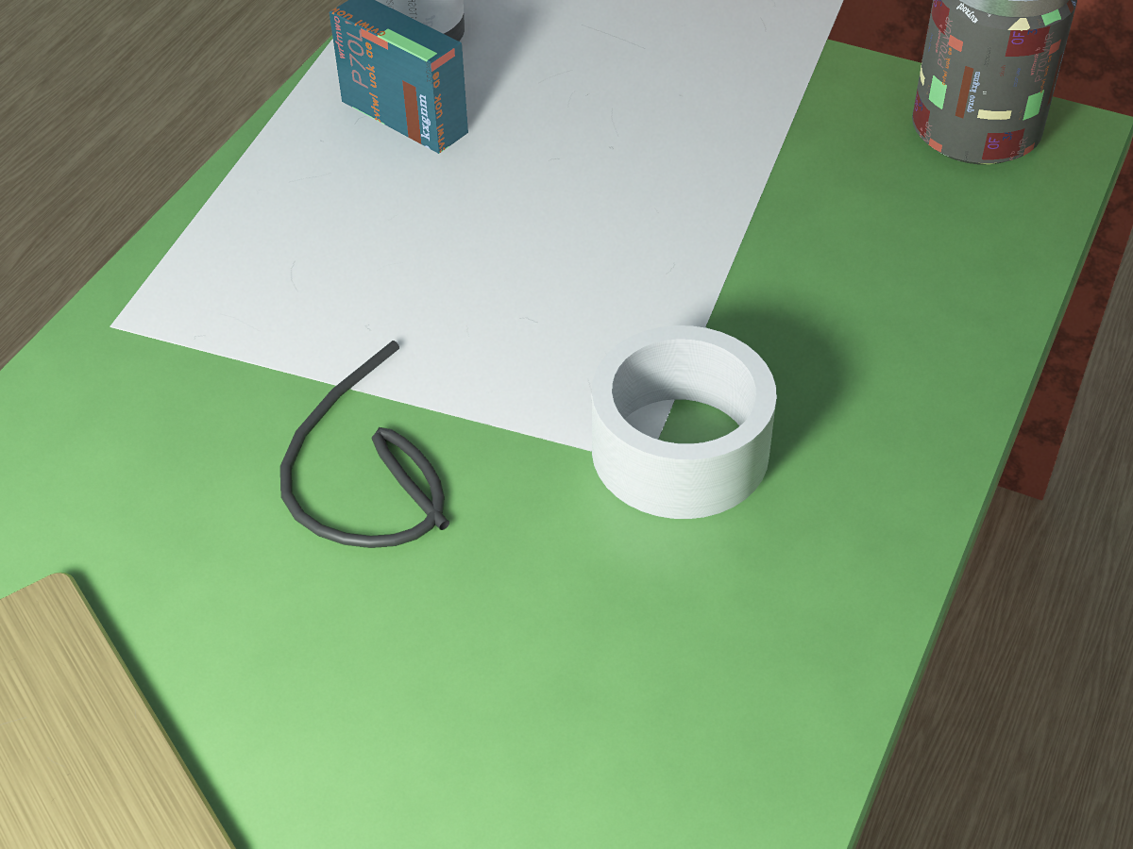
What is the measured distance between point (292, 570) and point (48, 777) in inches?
6.28

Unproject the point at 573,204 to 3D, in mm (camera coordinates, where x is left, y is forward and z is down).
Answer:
(-5, 1021, -140)

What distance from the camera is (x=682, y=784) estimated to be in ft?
2.44

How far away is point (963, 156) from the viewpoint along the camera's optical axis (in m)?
1.03

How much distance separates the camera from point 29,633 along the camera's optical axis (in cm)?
79.1

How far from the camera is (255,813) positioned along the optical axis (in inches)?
29.01

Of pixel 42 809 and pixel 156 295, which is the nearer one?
pixel 42 809

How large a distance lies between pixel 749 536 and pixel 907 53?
826 mm

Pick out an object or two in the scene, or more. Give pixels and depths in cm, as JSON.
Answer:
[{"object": "box", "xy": [400, 73], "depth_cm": 103.0}]

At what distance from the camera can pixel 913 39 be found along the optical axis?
150.7cm

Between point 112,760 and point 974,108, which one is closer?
point 112,760

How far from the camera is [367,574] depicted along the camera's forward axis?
0.83 m

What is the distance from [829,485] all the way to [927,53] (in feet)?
1.06

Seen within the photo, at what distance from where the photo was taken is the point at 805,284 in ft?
3.18

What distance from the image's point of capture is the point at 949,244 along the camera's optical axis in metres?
0.99

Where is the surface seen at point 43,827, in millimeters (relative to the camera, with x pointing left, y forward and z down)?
(235, 720, 181)

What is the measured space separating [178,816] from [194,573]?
14.7cm

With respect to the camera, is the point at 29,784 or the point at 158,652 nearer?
the point at 29,784
